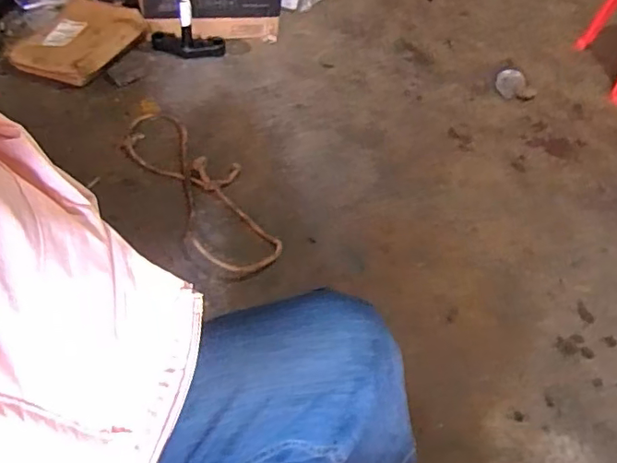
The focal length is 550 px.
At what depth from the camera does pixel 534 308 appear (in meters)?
1.11

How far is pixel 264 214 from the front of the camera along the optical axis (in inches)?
47.42

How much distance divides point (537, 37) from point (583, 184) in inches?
30.20

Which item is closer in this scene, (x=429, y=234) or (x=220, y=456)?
(x=220, y=456)

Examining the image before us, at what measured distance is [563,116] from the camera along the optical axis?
160.3 centimetres

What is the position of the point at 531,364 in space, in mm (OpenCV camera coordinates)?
(410, 245, 1017)

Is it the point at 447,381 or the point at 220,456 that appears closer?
the point at 220,456

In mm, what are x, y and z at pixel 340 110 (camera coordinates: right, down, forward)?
(88, -331, 1495)

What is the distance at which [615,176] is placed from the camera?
4.708ft

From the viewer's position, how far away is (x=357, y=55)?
1706 mm

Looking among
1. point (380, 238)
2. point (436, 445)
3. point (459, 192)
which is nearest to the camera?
point (436, 445)

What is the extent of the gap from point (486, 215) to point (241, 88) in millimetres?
742

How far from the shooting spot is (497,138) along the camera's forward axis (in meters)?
1.47

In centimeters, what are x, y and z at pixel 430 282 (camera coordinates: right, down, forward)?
(24.8, 10.4, 112.4)

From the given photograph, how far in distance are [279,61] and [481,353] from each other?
1.03 m

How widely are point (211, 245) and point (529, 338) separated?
64.1cm

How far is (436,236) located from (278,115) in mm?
540

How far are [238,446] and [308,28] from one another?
158.3 cm

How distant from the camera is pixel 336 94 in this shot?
1562 millimetres

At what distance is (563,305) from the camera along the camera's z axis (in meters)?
1.12

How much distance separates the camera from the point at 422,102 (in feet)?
5.15

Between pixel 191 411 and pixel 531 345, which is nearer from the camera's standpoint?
pixel 191 411

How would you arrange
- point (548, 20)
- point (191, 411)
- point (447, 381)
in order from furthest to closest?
point (548, 20), point (447, 381), point (191, 411)
